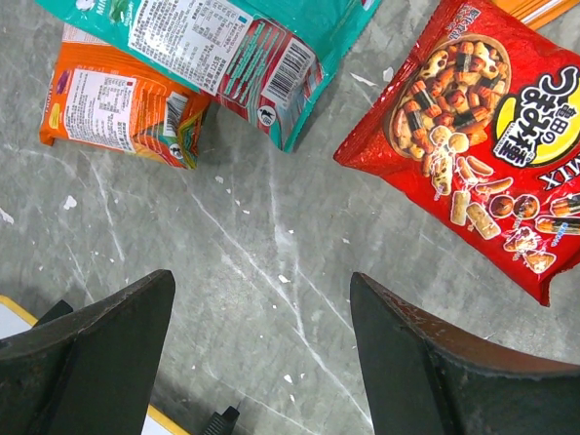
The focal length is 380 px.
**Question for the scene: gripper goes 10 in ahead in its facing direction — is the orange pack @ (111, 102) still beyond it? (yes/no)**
no

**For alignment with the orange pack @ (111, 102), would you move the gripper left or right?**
left

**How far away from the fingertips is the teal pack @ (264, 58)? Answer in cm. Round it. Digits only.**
14

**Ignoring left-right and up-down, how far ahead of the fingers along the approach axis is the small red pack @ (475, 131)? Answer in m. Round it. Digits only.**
0.08

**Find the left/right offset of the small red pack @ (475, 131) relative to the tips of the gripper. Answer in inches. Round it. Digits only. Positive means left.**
-4

